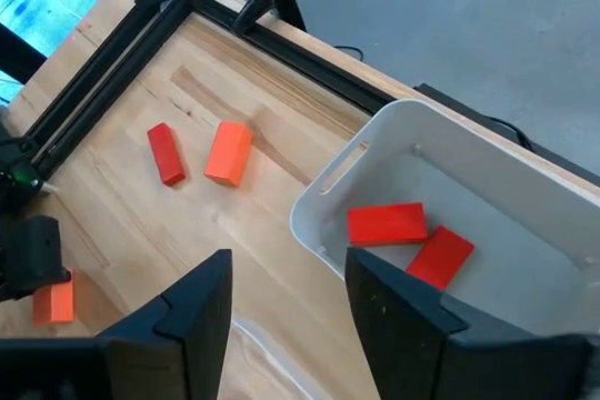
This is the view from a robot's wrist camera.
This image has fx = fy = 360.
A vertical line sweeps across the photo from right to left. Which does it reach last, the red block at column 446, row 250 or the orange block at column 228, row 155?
The orange block
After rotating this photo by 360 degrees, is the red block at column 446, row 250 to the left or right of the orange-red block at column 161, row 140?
Right
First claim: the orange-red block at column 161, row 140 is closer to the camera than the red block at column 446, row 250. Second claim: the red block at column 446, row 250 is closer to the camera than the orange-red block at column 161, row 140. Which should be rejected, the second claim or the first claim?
The first claim
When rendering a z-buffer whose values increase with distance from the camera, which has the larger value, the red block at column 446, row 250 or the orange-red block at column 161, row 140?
The orange-red block
